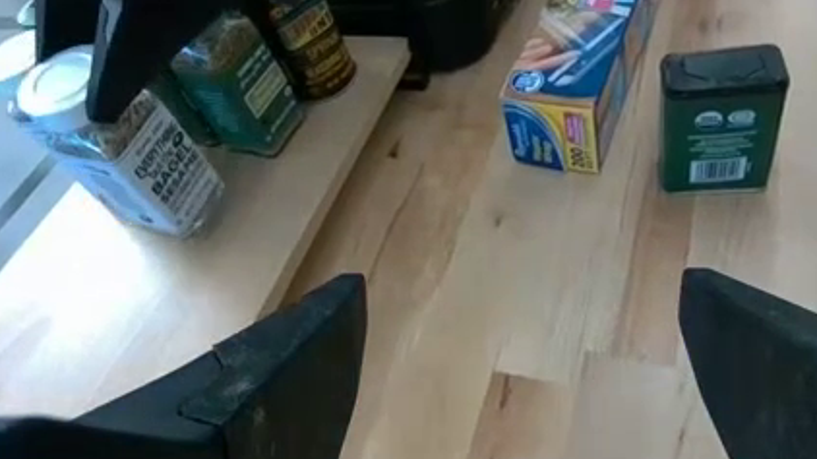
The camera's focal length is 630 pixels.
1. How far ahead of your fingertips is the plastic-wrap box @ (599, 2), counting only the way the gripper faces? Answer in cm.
32.5
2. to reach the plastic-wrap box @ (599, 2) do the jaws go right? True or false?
True.
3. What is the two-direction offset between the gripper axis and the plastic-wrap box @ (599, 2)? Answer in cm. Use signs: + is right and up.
7.9, 3.1
